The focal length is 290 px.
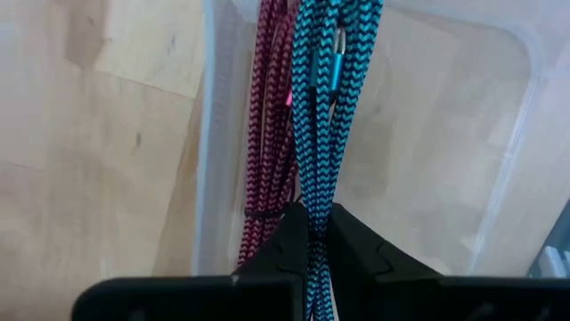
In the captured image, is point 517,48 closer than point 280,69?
No

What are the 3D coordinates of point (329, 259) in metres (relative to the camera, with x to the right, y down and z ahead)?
(0.013, 0.030, 0.090)

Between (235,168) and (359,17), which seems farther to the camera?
(235,168)

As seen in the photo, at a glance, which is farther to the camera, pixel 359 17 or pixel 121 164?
pixel 121 164

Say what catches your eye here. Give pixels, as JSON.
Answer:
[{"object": "teal braided USB cable", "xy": [325, 80]}, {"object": "clear bin", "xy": [209, 134]}, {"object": "red braided cable", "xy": [272, 116]}]

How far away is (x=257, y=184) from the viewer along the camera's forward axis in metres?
0.11

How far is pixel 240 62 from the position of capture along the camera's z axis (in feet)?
0.37

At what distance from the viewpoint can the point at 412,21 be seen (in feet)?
0.38

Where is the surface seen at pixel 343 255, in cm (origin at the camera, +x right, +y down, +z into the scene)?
(1.5, 2.4, 7.6)

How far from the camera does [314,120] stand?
3.58 inches

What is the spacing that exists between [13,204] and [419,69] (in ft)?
0.58

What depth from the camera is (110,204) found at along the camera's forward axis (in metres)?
0.12

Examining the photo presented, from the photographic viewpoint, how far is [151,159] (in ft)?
0.39

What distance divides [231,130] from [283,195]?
36 mm

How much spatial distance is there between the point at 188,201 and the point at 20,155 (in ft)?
0.22

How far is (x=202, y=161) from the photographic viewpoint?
122 millimetres

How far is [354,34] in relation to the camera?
0.286 ft
